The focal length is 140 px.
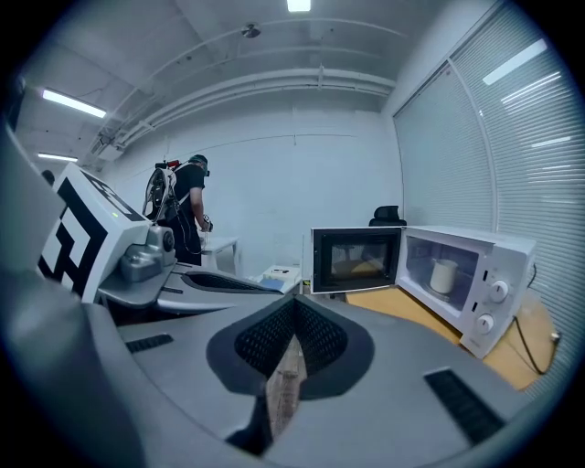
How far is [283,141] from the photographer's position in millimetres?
1815

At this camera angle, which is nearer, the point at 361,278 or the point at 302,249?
the point at 361,278

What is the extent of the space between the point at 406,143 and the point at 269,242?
7.473ft

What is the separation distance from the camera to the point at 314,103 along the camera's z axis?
5.601 ft

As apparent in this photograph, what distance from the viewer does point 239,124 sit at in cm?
182.3

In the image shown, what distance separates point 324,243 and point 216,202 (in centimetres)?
206.9

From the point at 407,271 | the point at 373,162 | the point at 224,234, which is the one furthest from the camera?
the point at 224,234

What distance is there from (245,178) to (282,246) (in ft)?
3.745

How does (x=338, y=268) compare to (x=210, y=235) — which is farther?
(x=210, y=235)

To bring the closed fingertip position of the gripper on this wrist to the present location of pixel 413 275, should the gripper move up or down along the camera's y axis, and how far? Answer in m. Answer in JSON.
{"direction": "down", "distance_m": 0.142}

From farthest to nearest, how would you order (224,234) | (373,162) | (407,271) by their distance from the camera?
(224,234), (373,162), (407,271)

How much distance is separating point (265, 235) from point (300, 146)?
137.8 cm

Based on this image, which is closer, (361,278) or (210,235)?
(361,278)

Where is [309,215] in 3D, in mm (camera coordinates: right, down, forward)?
(203, -208, 1883)

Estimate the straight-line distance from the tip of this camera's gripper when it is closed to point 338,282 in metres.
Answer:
0.452

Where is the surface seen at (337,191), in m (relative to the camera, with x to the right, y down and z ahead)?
(0.592, -0.535, 1.815)

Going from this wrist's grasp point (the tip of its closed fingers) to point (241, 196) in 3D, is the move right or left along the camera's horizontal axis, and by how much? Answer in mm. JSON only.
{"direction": "left", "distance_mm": 775}

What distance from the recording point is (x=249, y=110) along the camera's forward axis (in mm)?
1780

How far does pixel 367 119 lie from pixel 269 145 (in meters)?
1.602

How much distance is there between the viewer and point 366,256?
49.1 cm

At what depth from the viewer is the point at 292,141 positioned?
5.926 ft

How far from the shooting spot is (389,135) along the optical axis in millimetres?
1519

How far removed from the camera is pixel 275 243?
1.956 m

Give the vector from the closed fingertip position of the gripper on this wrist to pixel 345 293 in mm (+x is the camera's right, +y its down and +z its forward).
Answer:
(209, 202, 401)

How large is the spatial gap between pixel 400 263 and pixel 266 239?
5.610ft

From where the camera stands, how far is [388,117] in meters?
1.424

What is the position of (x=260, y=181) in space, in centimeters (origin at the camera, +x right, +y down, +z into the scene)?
(-48.5, -70.5, 189.6)
